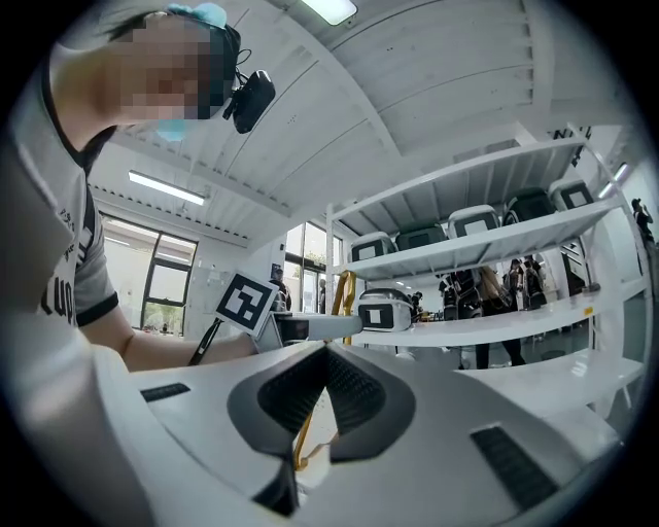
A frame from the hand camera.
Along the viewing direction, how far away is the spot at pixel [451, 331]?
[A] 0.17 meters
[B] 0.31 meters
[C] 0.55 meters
[C]
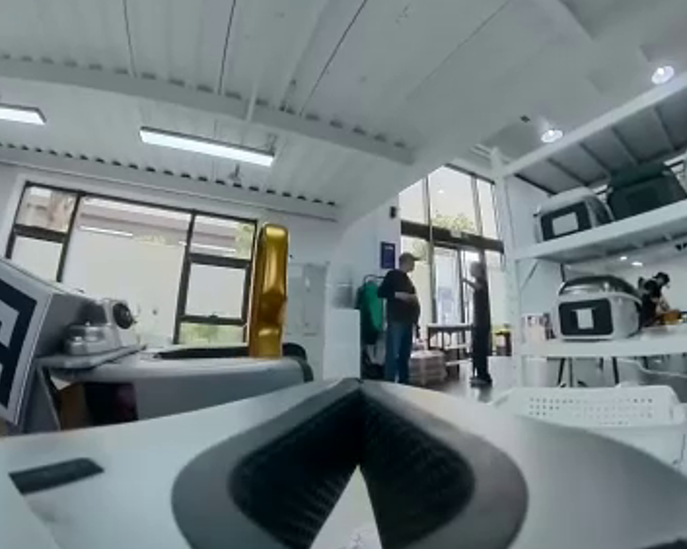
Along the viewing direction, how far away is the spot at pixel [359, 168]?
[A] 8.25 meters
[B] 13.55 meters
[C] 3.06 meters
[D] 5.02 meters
[C]
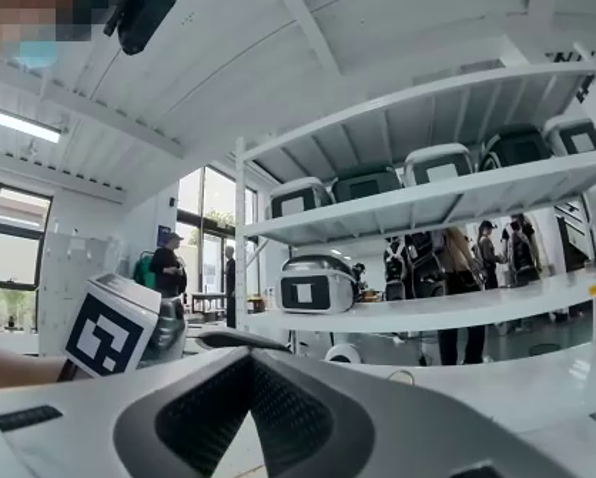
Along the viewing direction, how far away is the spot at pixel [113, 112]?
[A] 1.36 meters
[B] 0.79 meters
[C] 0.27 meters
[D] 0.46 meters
[A]
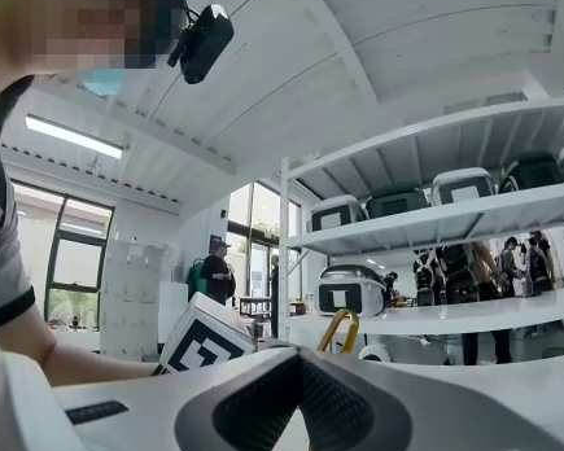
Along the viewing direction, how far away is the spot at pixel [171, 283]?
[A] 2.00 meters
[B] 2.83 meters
[B]
